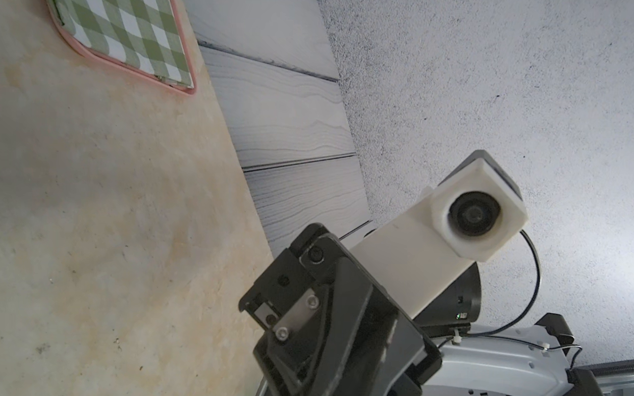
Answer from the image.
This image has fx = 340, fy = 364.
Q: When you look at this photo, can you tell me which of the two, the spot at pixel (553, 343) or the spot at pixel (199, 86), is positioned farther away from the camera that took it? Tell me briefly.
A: I'd go with the spot at pixel (199, 86).
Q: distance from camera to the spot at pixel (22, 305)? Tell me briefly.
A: It's 24.3 centimetres away.
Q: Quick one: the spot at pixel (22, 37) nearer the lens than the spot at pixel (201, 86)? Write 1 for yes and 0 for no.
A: 1
